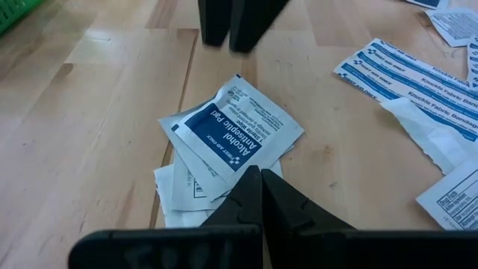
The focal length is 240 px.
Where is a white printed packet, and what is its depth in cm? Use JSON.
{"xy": [240, 131], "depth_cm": 12.5}
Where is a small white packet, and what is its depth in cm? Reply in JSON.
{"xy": [449, 201], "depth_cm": 10.5}
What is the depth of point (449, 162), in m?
0.117
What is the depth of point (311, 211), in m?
0.067
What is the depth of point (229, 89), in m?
0.138
